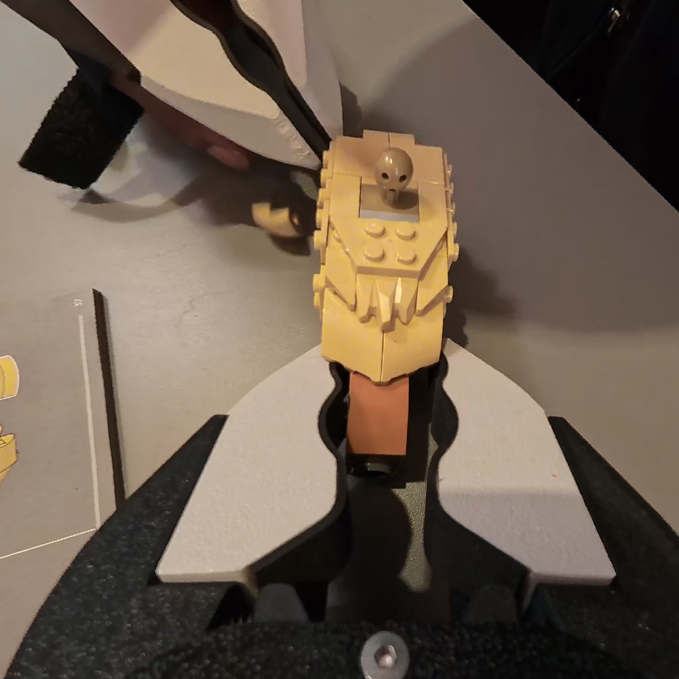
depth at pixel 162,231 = 19.5 centimetres
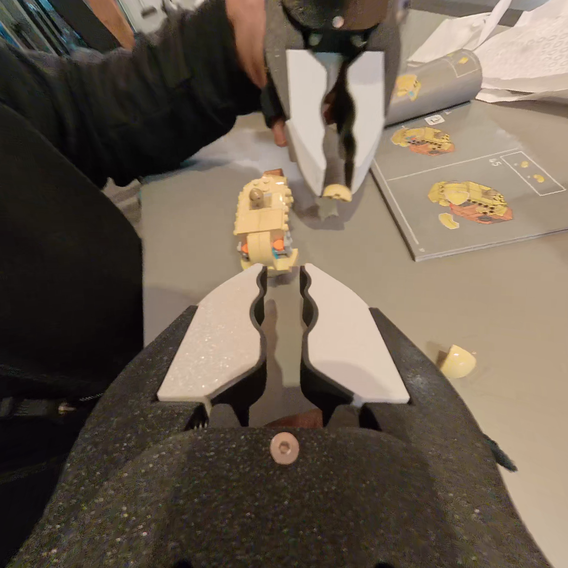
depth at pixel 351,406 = 6.2 centimetres
